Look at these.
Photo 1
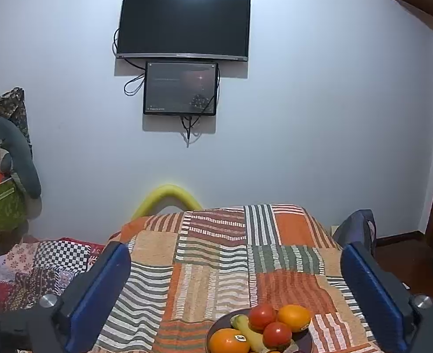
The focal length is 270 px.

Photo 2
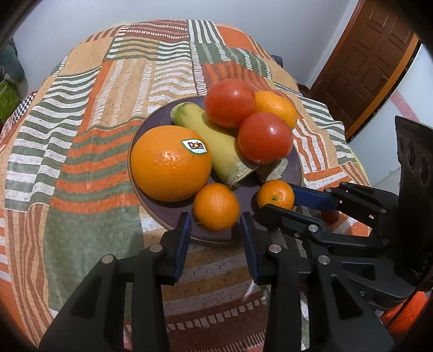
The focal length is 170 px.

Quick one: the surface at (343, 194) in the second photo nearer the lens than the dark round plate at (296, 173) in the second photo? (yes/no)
yes
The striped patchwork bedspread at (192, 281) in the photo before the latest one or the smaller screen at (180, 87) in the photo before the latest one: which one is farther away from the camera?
smaller screen
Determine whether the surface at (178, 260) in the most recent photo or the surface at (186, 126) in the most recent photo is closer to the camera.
surface at (178, 260) in the most recent photo
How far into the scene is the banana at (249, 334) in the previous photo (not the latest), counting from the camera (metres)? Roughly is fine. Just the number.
0.4
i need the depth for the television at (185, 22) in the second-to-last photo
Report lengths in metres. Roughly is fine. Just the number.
1.3
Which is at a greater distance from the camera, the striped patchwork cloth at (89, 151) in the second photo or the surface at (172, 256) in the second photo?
striped patchwork cloth at (89, 151) in the second photo
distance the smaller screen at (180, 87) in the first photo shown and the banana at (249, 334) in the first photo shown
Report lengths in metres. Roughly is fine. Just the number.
1.2
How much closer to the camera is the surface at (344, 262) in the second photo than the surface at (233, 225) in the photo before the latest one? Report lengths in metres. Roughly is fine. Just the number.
0.8
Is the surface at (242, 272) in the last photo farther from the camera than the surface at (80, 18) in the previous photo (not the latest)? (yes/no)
no
